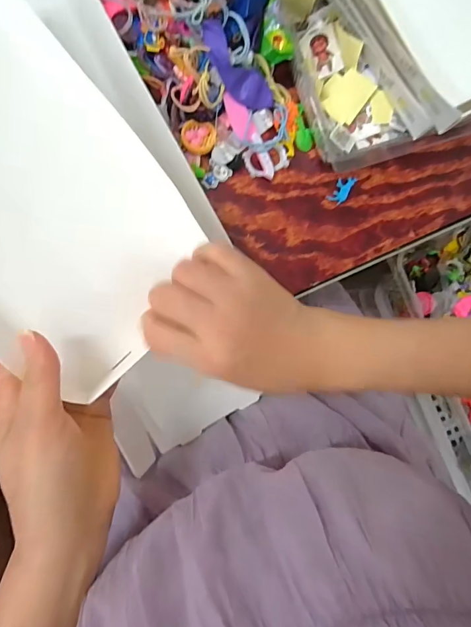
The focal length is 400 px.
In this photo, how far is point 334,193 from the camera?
39.3 centimetres

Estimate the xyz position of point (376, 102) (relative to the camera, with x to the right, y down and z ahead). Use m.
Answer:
(0.129, -0.193, 0.340)

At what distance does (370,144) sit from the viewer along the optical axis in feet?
1.156

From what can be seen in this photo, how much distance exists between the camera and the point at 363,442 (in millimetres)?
364

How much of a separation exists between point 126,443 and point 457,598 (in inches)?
10.28

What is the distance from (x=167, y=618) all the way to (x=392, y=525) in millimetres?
125

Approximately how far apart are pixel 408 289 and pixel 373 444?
0.306 metres

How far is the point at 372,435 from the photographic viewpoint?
387 millimetres

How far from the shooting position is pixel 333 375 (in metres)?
0.282

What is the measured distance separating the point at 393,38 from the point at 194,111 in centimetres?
17.9

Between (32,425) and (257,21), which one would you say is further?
(257,21)

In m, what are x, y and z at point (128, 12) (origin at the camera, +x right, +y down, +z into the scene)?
(-0.094, -0.263, 0.318)

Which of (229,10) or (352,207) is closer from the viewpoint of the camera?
(229,10)

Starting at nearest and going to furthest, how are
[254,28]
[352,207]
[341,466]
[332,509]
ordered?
1. [332,509]
2. [341,466]
3. [254,28]
4. [352,207]

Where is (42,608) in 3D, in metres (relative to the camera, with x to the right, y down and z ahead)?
(-0.109, 0.164, 0.244)

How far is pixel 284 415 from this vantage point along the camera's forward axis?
0.375m

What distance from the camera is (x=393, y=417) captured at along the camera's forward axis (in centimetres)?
43.5

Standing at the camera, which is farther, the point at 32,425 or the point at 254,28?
the point at 254,28

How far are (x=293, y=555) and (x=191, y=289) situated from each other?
15.3cm

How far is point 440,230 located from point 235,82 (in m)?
0.257

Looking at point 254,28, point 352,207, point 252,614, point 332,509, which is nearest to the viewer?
point 252,614

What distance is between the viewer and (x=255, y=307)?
25.3cm

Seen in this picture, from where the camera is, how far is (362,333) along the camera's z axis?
0.926ft
